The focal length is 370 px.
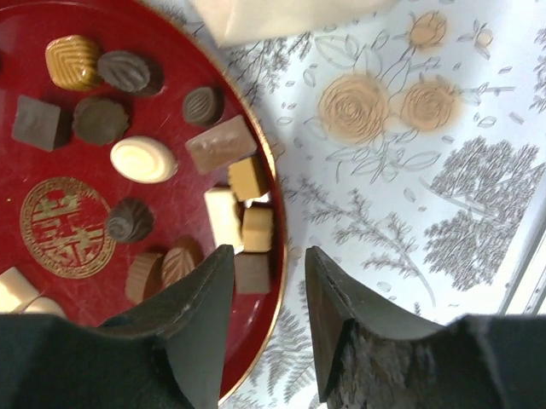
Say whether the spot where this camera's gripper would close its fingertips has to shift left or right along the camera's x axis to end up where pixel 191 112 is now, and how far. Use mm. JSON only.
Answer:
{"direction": "left", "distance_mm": 43}

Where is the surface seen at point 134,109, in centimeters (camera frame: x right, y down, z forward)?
(-8.4, -5.8, 22.3)

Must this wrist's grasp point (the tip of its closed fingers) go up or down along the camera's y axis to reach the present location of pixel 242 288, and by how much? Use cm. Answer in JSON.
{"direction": "down", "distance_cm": 3.0}

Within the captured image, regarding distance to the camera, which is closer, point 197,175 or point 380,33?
point 380,33

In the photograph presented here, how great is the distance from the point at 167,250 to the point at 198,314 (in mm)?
168

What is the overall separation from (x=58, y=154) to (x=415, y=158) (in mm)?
221

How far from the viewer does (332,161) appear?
21.8 centimetres

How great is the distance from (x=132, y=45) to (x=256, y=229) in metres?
0.131

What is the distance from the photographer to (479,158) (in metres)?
0.208

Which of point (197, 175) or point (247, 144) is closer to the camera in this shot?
point (247, 144)

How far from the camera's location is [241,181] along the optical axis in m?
0.204

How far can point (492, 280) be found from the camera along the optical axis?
220mm

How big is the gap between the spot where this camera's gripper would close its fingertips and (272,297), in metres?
0.077

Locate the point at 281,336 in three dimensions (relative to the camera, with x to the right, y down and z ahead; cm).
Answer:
(0.5, 8.9, 24.5)

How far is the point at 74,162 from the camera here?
234 mm

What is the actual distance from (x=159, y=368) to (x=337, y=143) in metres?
0.182

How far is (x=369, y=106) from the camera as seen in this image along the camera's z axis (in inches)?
8.25

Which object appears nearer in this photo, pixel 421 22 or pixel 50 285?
pixel 421 22

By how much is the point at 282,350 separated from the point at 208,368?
0.170 m

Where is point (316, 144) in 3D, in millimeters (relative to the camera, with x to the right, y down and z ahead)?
(26, -35, 217)

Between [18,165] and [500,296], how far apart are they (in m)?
0.317

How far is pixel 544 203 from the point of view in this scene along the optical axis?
0.208 meters

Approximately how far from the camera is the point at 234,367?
0.231m

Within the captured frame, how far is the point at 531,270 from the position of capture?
0.711 ft

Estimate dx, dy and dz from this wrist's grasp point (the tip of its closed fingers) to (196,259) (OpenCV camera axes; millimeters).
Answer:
(-45, 14, 78)
